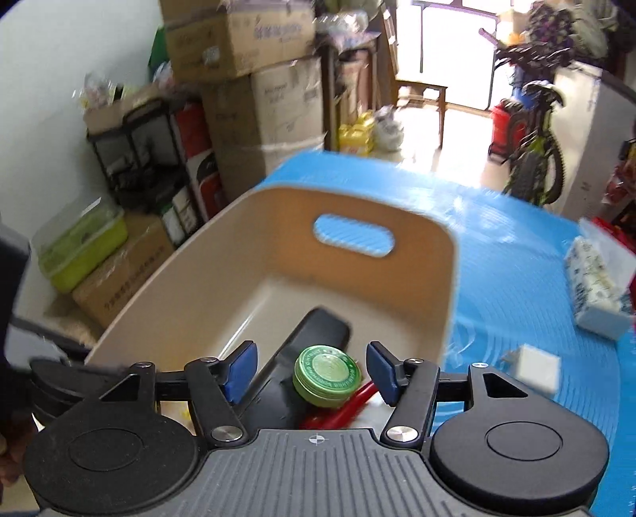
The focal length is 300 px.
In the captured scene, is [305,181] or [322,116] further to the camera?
[322,116]

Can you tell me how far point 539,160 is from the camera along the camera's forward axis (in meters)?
0.55

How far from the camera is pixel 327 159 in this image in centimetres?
58.7

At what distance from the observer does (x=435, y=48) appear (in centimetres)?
208.1

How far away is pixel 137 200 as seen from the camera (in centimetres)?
91.0

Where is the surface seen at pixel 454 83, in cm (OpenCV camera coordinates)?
(139.1, -197.8, 228.1)

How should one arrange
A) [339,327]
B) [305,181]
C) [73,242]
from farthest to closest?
[73,242]
[305,181]
[339,327]

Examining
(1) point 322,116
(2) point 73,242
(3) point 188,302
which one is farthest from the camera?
(1) point 322,116

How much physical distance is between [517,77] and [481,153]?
2.800ft

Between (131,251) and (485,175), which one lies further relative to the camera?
(485,175)

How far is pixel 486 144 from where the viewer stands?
1.81m

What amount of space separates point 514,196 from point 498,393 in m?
0.60

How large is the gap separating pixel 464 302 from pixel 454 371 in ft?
0.31

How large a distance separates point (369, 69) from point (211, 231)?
1.84m

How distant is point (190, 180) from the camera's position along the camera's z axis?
102.3 centimetres

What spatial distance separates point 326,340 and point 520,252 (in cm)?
33.1

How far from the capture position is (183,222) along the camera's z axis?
108.1 centimetres

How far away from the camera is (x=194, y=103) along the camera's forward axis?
2.875 ft

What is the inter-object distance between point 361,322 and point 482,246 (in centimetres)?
22.7

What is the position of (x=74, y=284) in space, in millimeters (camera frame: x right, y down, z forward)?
(-743, 15, 688)

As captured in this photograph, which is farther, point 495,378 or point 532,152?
point 532,152

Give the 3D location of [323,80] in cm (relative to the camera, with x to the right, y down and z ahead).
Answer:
(2.6, -82.4, 103.5)

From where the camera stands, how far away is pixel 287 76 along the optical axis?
0.82 metres
